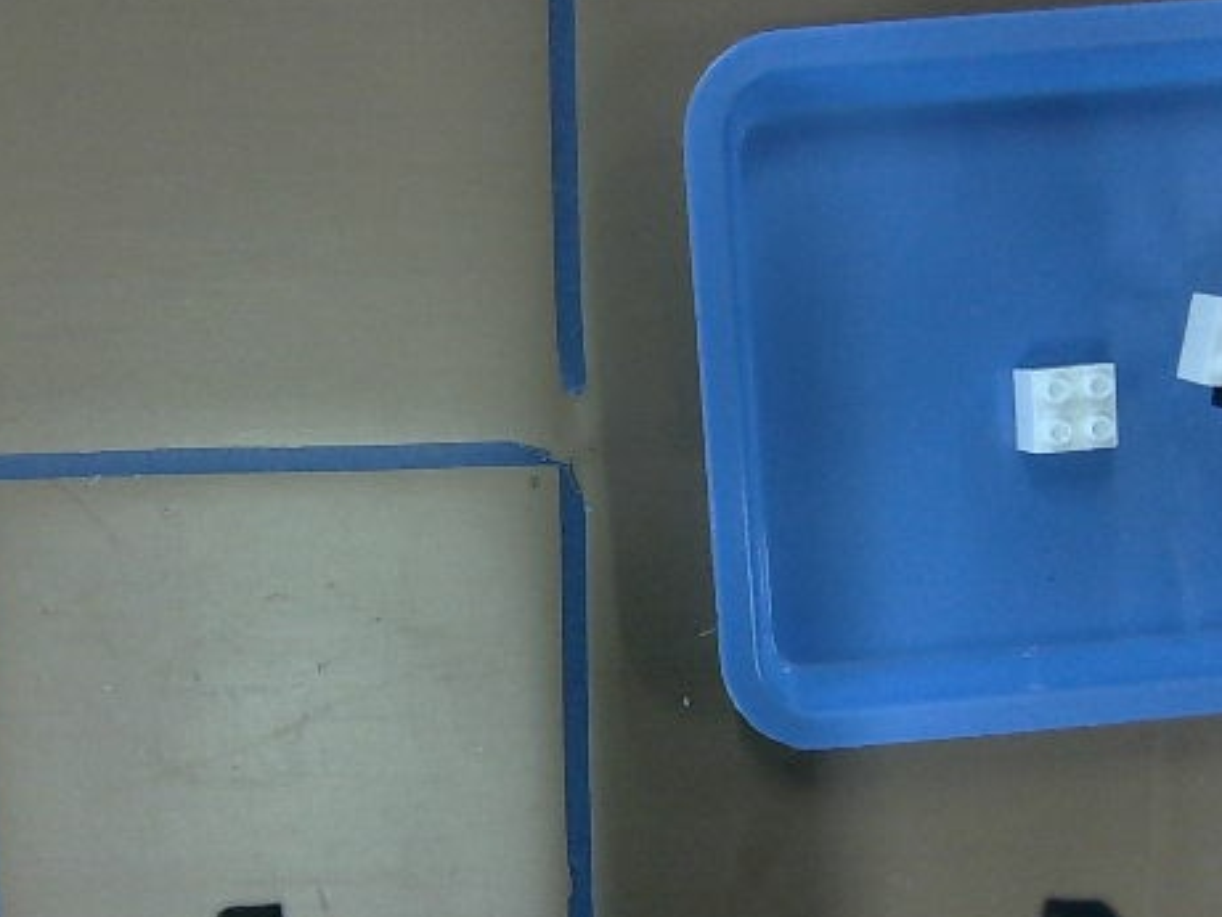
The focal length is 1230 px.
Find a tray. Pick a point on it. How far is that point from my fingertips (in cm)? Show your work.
Where the fingertips would meet: at (669, 914), depth ≈ 16.0 cm
Tray: at (913, 229), depth ≈ 47.8 cm
Ahead = object depth - fingertip depth = 47.8 - 16.0 = 31.8 cm
Right of the fingertips ≈ 11.9 cm
Down from the fingertips ≈ -15.3 cm
Total distance = √(ahead² + right² + down²) = √(31.8² + 11.9² + (-15.3)²) = 37.2 cm
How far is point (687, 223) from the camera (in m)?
0.476
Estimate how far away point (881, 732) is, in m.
0.467
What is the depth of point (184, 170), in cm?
46.9
